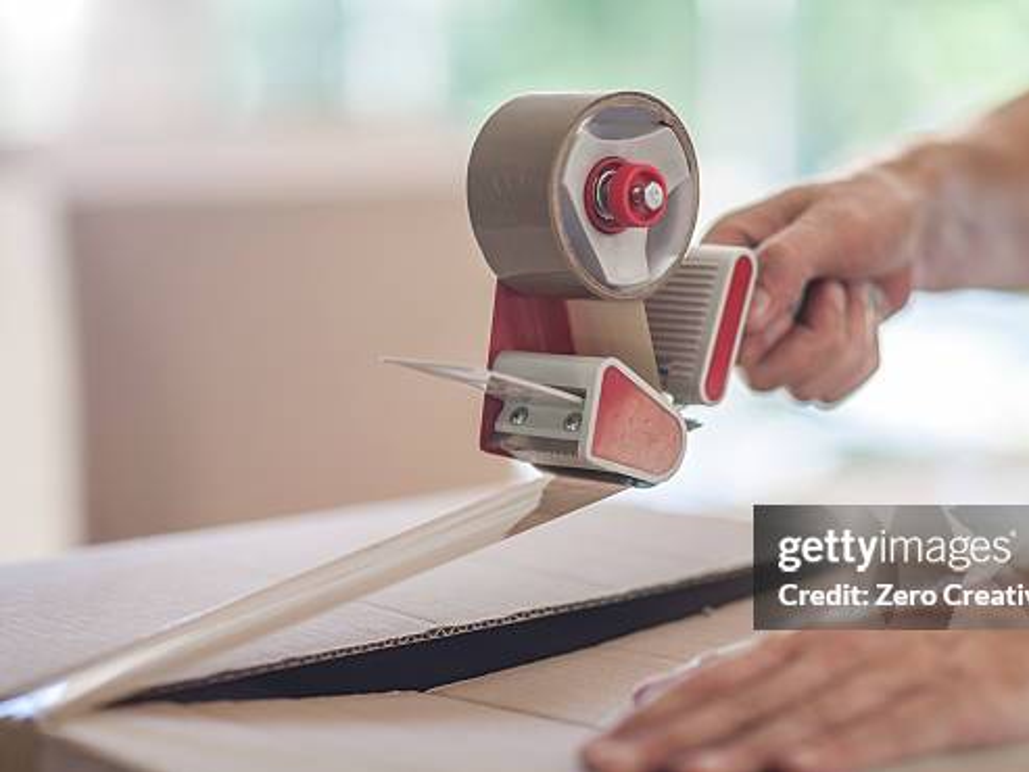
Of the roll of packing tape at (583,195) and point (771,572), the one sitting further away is point (771,572).
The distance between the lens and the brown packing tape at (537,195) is 4 ft.
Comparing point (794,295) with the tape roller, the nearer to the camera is the tape roller.
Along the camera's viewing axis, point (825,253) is 5 ft out.
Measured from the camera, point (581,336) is 4 ft away.
